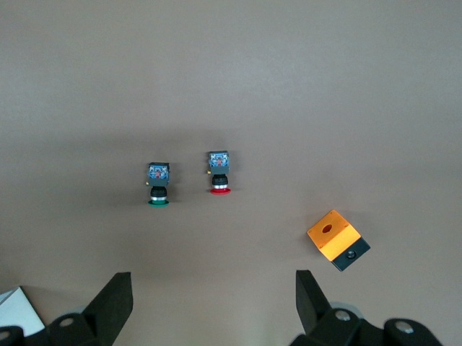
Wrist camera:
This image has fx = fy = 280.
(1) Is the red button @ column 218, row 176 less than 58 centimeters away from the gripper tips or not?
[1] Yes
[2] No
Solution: [1] Yes
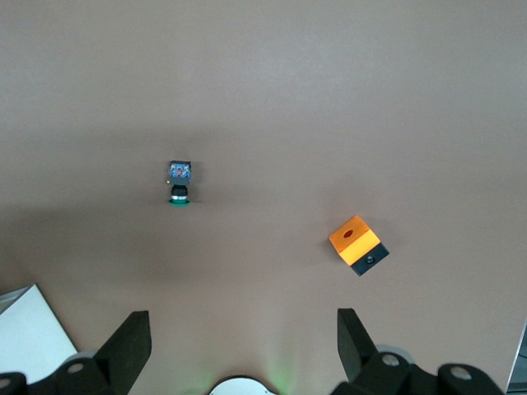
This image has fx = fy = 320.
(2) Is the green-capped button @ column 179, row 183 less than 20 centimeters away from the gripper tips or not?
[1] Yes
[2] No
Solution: [2] No
